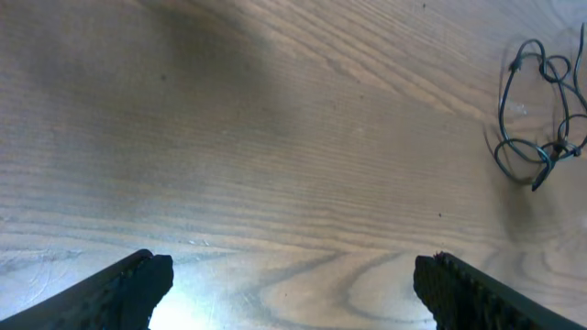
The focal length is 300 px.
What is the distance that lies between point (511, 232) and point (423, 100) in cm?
25.8

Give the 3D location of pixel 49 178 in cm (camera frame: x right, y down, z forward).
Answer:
(-15.9, 0.8, 19.0)

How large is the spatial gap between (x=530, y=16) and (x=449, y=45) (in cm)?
24.6

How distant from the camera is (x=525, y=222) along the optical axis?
0.463m

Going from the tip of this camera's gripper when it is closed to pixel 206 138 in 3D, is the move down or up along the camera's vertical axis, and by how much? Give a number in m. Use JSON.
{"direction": "up", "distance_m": 0.056}

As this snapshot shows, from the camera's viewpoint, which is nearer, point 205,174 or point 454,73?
point 205,174

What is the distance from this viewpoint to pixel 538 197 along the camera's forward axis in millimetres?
487

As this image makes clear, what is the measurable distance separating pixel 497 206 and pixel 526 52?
27.5cm

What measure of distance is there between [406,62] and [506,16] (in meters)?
0.262

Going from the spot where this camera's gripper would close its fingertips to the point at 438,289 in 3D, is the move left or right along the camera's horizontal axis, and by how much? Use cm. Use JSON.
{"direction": "right", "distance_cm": 4.7}

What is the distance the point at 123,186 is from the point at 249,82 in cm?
13.0

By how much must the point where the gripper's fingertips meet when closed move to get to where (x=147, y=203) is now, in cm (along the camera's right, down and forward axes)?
(-10.8, -0.6, 12.1)

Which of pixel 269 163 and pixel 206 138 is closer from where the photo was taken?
pixel 206 138

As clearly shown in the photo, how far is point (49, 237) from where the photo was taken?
18.9 cm

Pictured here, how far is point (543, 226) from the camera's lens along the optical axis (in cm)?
49.0

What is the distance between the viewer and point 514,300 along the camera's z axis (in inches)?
2.64

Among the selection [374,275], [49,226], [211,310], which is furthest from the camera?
[374,275]

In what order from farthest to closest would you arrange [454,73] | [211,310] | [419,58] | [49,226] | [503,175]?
[503,175] > [454,73] > [419,58] > [211,310] > [49,226]

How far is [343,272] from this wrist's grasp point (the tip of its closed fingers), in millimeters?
218

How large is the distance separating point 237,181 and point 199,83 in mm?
85

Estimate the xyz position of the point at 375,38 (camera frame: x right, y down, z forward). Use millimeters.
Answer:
(89, -143, 333)

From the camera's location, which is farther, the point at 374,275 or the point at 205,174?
the point at 374,275

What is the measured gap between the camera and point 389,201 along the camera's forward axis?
329 mm

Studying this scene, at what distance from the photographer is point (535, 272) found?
1.539ft

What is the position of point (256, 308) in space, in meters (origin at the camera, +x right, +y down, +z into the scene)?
(-0.034, 0.120, 0.251)

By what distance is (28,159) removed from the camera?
0.186 metres

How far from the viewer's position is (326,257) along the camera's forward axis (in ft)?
0.943
